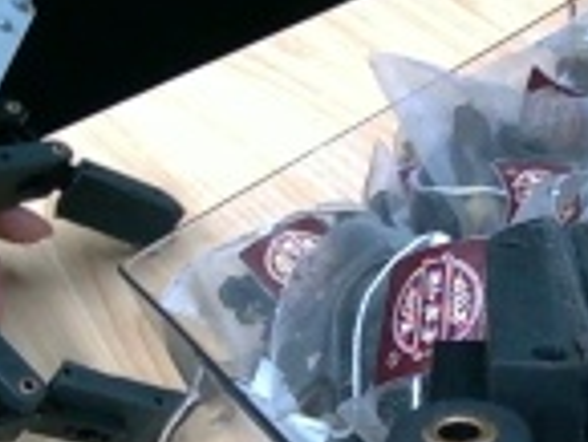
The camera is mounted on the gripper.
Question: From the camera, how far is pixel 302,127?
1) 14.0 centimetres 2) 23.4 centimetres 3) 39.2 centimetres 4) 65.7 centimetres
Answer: 3

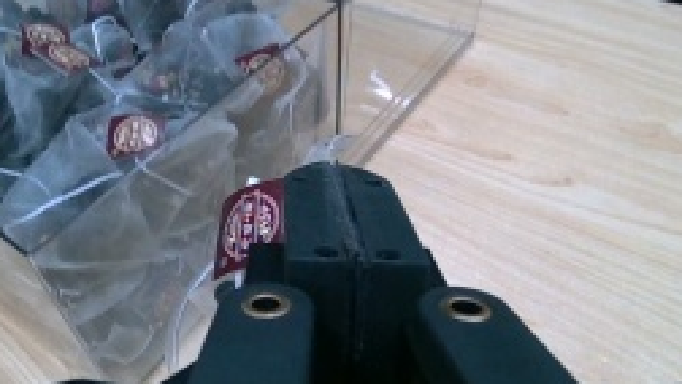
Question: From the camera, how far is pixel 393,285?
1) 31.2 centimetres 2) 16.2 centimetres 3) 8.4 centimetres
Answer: 3

